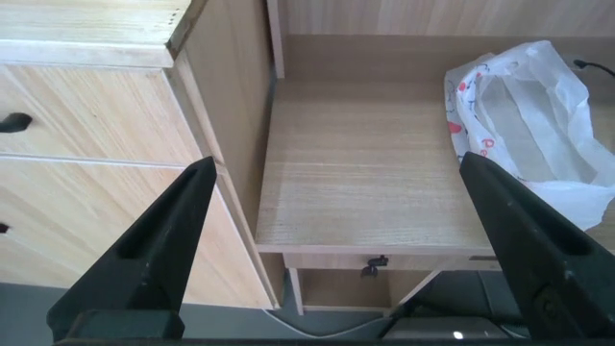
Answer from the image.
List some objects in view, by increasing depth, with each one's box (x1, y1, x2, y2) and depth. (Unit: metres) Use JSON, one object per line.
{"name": "light wooden drawer cabinet", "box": [0, 0, 284, 309], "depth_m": 0.272}
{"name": "white plastic bag", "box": [445, 41, 615, 231], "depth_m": 0.548}
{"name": "black cable", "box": [404, 299, 525, 326], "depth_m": 1.041}

